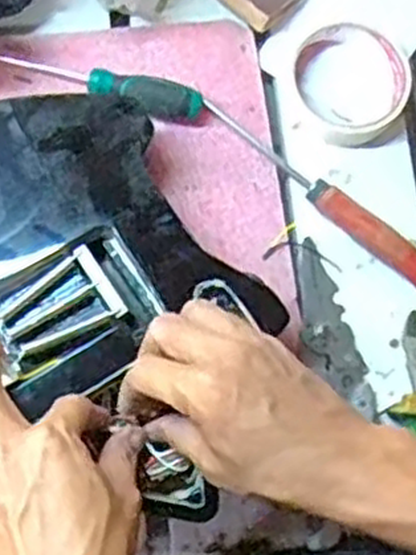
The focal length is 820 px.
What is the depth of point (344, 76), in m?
0.572
